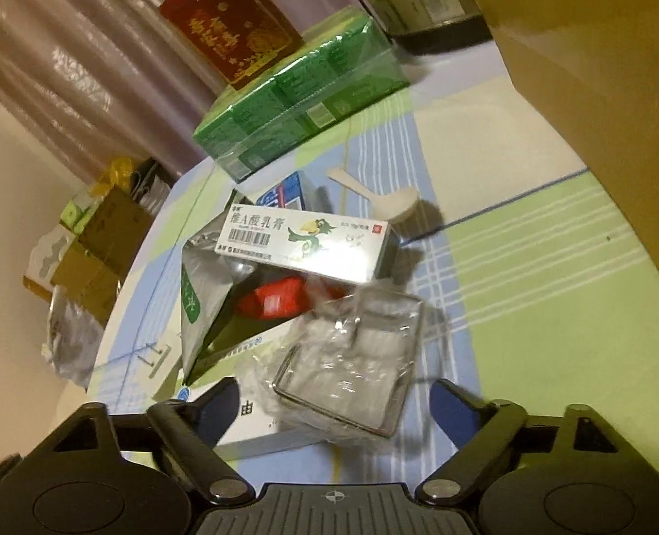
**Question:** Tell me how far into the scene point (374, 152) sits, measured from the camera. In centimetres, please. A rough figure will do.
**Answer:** 32 centimetres.

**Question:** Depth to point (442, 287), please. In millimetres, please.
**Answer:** 194 millimetres, roughly.

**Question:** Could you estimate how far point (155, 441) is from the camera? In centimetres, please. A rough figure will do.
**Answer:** That's 8 centimetres.

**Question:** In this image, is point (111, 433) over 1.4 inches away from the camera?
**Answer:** Yes

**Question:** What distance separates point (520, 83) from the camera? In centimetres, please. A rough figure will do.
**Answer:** I'd estimate 24 centimetres.

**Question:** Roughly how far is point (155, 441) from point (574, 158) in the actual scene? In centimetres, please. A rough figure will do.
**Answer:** approx 26 centimetres

